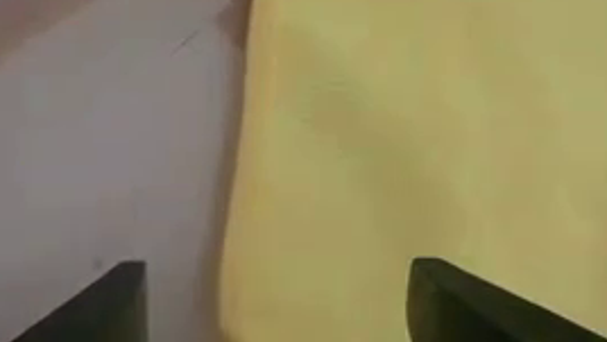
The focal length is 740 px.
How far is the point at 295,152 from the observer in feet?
0.533

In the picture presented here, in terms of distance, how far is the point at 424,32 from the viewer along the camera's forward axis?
0.609 ft

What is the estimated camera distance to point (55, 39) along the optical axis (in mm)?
152

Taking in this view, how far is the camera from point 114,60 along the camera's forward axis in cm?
15.7

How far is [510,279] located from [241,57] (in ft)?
0.263

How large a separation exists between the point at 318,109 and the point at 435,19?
4.4cm

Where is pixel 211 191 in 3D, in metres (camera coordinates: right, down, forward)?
(-0.020, 0.004, 0.158)

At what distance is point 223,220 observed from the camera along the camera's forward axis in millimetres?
157

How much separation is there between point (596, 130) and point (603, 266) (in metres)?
0.036

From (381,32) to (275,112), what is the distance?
3.6 centimetres

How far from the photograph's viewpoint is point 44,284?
0.443ft

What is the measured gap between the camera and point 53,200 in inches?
5.54

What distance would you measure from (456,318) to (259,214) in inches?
2.72

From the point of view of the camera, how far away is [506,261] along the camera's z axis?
17.6cm

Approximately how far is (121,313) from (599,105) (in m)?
0.159

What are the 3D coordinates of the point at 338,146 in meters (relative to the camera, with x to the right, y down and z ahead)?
(0.007, -0.006, 0.166)

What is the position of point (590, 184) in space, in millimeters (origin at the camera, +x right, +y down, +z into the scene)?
(71, 3, 195)

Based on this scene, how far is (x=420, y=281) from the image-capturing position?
0.348 feet
